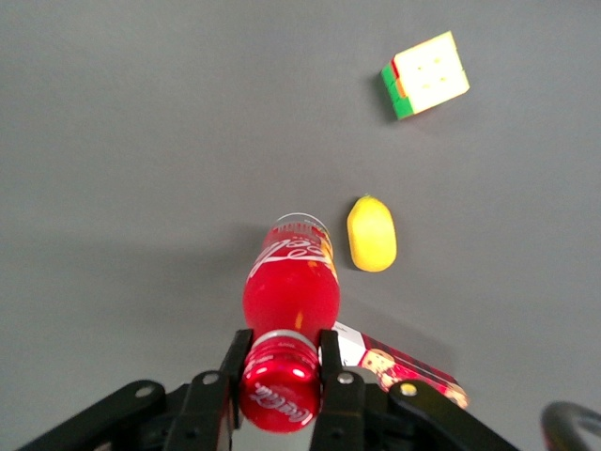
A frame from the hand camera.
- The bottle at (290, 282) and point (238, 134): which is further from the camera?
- Point (238, 134)
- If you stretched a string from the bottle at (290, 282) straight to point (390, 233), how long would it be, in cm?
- 22.9 cm
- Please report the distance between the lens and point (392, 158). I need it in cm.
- 40.9 cm
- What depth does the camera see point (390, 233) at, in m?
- 0.376 m
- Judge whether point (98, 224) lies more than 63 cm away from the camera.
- No
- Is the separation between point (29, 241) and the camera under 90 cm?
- Yes
